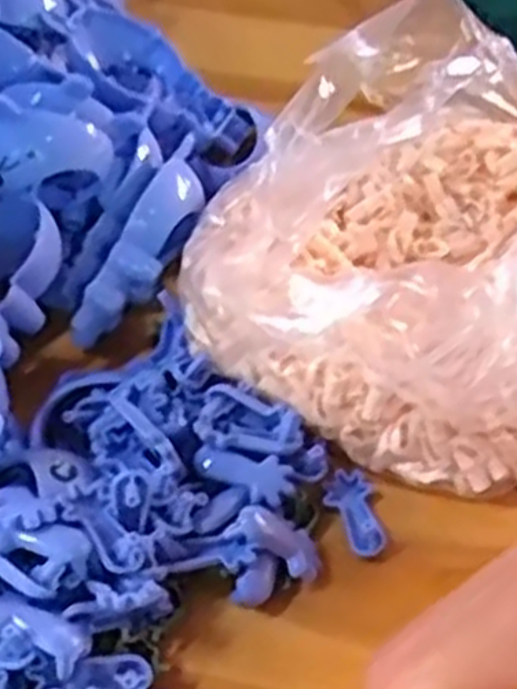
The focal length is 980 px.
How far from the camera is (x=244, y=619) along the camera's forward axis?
1.174ft

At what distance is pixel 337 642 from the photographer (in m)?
0.346

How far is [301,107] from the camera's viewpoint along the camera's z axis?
1.327 feet

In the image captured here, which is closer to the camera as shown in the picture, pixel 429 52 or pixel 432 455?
pixel 432 455

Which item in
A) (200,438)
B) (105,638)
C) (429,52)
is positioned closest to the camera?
(105,638)

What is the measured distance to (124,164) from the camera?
466 mm

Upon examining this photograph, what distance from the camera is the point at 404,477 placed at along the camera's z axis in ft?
1.255

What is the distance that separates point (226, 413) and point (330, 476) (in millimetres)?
48

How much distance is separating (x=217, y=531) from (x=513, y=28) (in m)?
0.741

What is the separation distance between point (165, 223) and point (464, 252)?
13.2 cm

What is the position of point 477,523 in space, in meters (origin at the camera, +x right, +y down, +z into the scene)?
(0.085, 0.069, 0.372)

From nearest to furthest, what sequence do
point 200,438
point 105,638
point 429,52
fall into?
point 105,638 → point 200,438 → point 429,52

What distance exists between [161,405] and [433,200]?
0.554 feet

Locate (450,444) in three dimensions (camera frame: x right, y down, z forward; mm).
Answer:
(73, 38, 369)

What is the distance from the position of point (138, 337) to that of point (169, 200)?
0.063 metres

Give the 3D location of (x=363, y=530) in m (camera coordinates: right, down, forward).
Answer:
(0.040, 0.070, 0.365)

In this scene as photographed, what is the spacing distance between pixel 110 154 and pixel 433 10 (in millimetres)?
154

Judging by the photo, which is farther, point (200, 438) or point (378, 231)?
point (378, 231)

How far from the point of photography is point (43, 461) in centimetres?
36.9

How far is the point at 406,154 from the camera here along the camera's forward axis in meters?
0.475

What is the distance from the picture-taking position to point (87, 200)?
47.6 centimetres

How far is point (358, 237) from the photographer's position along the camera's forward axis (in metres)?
0.444
